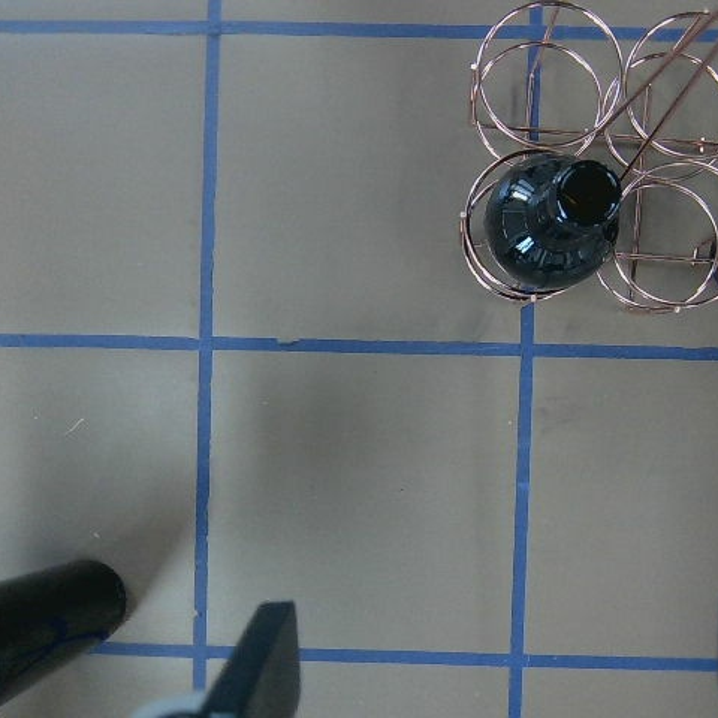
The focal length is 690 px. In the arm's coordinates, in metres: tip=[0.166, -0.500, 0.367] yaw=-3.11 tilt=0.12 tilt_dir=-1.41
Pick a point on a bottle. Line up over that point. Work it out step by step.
Bottle: at (554, 205)
Where the gripper would land: (477, 448)
Offset right in the image ≈ 0.028 m
Offset up in the image ≈ 0.122 m
Image right, in the arm's axes = (cos(yaw), sin(yaw)) = (cos(-3.11), sin(-3.11)) = (-1.000, -0.032)
Image up, in the arm's axes = (-sin(yaw), cos(yaw)) = (0.032, -1.000)
Move = offset right × image right + offset up × image up = 0.028 × (-1.000, -0.032) + 0.122 × (0.032, -1.000) = (-0.024, -0.123) m
New position = tip + move = (0.166, -0.500) + (-0.024, -0.123) = (0.142, -0.623) m
Distance to move = √((-0.024)² + (-0.123)²) = 0.125 m
Already lined up (within 0.02 m)? 0.125 ≥ 0.02, so no
